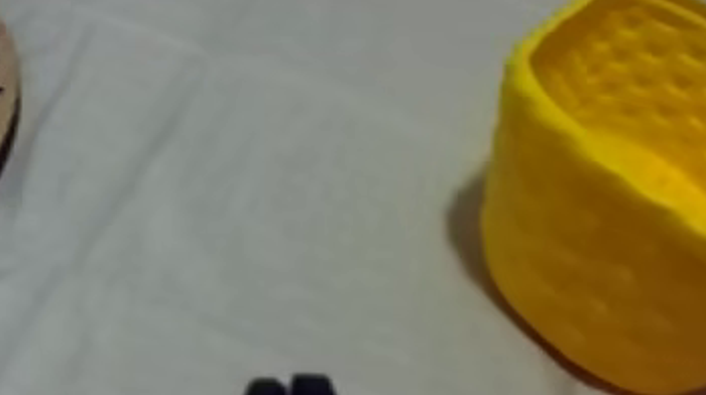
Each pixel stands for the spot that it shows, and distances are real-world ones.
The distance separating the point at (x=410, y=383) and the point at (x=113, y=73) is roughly 22.3 cm.
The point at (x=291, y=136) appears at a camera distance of 39.4 cm.
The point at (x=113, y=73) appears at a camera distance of 39.6 cm.
